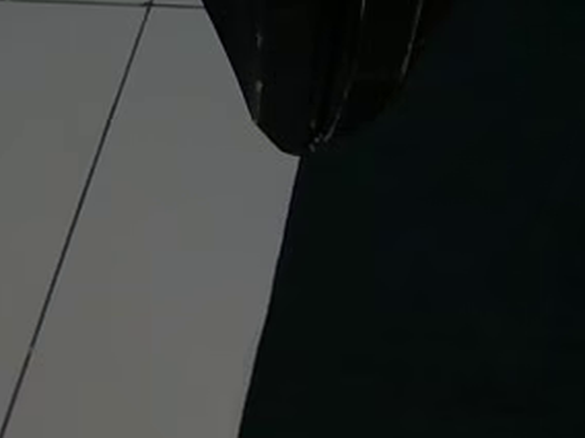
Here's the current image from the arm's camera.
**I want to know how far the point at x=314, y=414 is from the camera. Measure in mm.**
596 mm

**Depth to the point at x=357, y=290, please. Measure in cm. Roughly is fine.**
64 cm

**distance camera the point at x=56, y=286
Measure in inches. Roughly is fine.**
27 in

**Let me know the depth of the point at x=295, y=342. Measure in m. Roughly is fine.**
0.62 m

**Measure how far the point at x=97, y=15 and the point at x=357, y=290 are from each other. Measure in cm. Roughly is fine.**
40 cm

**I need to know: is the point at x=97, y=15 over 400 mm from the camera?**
yep

